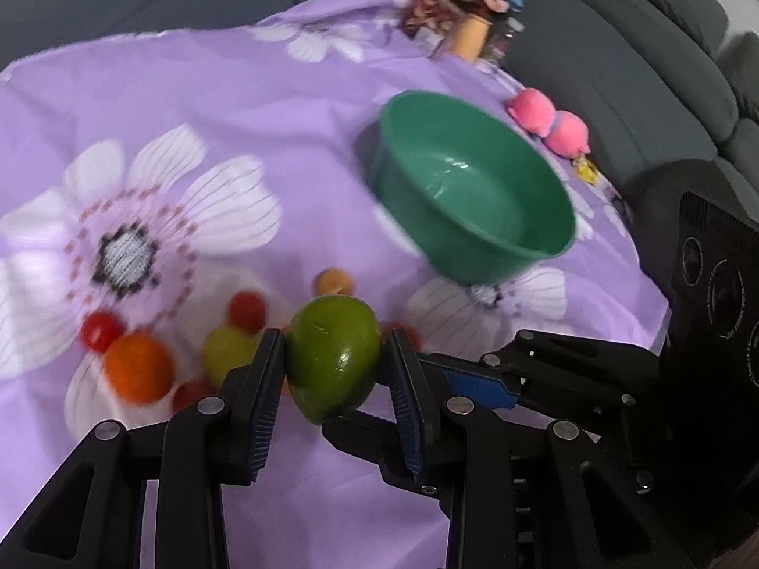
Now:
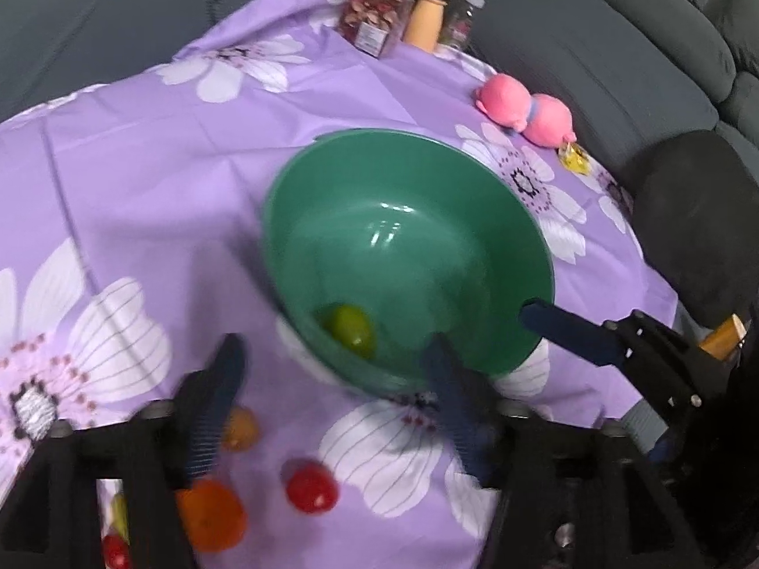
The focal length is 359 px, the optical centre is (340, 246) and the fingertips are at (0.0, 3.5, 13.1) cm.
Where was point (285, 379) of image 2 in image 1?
[380, 251]
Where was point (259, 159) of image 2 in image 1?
[348, 105]
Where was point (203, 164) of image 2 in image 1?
[303, 98]
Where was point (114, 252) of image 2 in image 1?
[228, 143]
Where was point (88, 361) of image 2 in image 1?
[200, 215]
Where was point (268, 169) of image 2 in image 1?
[355, 113]
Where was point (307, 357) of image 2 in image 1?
[399, 236]
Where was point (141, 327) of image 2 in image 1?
[257, 195]
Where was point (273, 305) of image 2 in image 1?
[372, 198]
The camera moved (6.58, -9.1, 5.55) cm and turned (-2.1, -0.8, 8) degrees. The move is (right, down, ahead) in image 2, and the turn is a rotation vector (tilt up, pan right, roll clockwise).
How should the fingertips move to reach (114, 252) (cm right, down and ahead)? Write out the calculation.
Same point in image 1: (228, 143)
Lens distortion: too large to triangulate
Depth: about 22.9 cm
Right of the camera: about -16.7 cm
Down from the camera: about 0.4 cm
From the fingertips = (right, down, depth) - fingertips = (-16.7, 0.4, 22.9) - (0.0, 3.5, 13.1) = (-16.7, -3.1, 9.8) cm
Between the fingers? no
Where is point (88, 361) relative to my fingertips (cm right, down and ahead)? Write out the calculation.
Same point in image 1: (200, 215)
Lens distortion: too large to triangulate
Depth: about 18.1 cm
Right of the camera: about -16.2 cm
Down from the camera: about 7.4 cm
From the fingertips = (right, down, depth) - fingertips = (-16.2, 7.4, 18.1) - (0.0, 3.5, 13.1) = (-16.2, 3.9, 5.0) cm
Between the fingers? no
